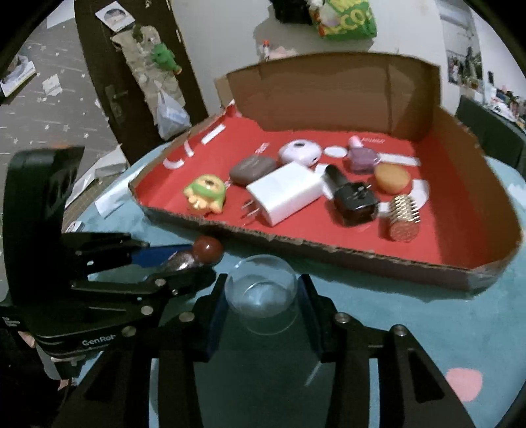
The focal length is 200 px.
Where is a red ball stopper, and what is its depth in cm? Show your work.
Position in the image: (207, 250)
Opposite edges: (193, 245), (222, 255)
Span in pixels = √((222 - 193)² + (255 - 245)²) = 31 px
True span ≈ 2.6 cm
Distance = focal length · true span / span in pixels = 200 · 2.6 / 31 = 16.8 cm
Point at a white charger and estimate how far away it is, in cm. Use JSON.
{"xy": [280, 194], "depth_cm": 16.9}
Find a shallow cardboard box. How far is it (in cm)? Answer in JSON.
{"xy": [342, 91], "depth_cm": 23.9}
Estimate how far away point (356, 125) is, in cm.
27.0
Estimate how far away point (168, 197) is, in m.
0.239
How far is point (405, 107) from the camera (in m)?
0.201
